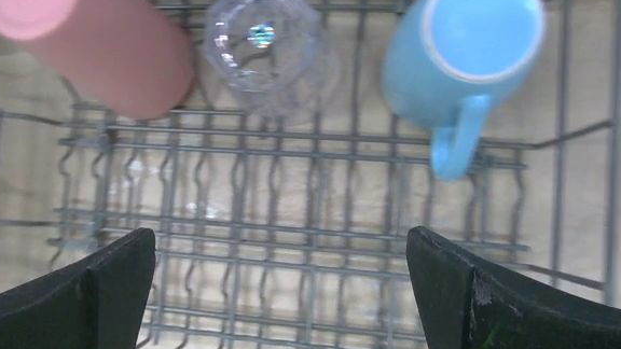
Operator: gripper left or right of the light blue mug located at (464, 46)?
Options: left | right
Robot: left
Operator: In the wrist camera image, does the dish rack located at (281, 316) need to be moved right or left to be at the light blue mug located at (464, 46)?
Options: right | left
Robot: right
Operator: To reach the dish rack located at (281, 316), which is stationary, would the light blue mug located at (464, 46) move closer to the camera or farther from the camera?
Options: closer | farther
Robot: farther
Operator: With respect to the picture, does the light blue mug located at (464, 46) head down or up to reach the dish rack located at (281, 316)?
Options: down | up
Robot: down
